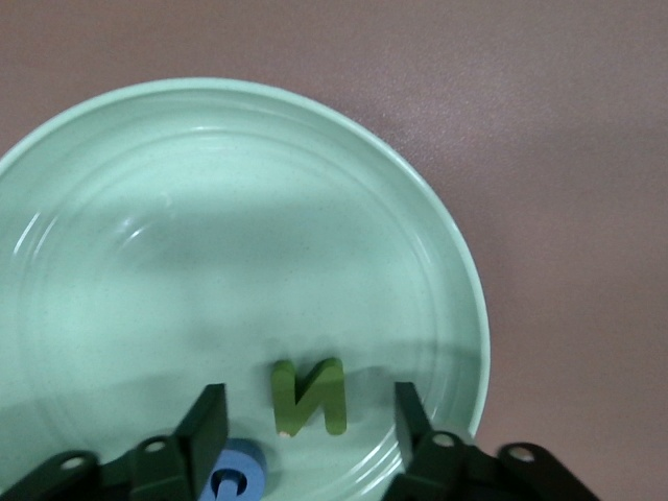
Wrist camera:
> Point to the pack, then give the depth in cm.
pack not found
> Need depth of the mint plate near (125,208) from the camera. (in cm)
15.3
